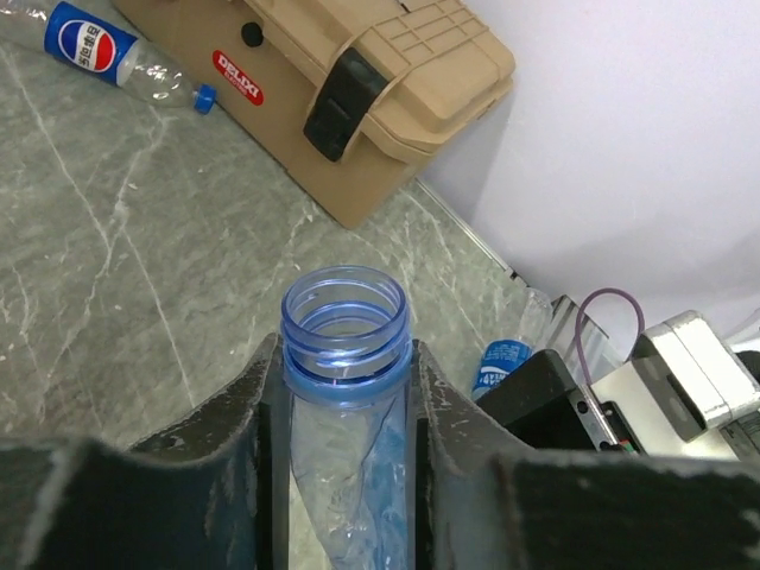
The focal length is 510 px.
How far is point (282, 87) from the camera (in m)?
0.543
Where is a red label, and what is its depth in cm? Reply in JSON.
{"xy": [227, 68], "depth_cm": 57.3}
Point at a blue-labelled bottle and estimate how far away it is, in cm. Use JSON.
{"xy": [347, 317], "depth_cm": 13.4}
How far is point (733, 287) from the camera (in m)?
0.632
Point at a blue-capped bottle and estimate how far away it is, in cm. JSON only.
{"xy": [42, 24], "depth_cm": 52.0}
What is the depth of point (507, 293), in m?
0.719
